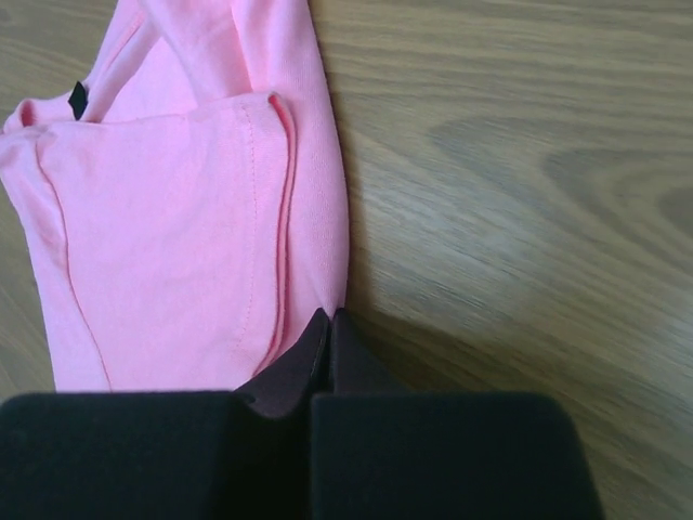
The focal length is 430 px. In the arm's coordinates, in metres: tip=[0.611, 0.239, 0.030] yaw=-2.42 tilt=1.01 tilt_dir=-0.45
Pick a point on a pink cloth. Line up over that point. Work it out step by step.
Pink cloth: pixel (181, 210)
Going straight down, the gripper lands at: (342, 316)
Error right in the picture: about -0.083 m
Error up in the picture: about 0.045 m
Picture right, in the arm's axes = (cos(yaw), sin(yaw)) = (cos(-2.42), sin(-2.42)) = (-0.751, -0.661)
Picture up, in the arm's axes = (-sin(yaw), cos(yaw)) = (0.661, -0.751)
Move = error right * picture right + error up * picture up = -0.083 * (-0.751, -0.661) + 0.045 * (0.661, -0.751) = (0.092, 0.021) m
Target = tip + move = (0.611, 0.239) + (0.092, 0.021) = (0.703, 0.260) m
Distance to move = sqrt(0.092^2 + 0.021^2) = 0.094 m
Lined up already (within 0.02 m)? 0.094 >= 0.02, so no
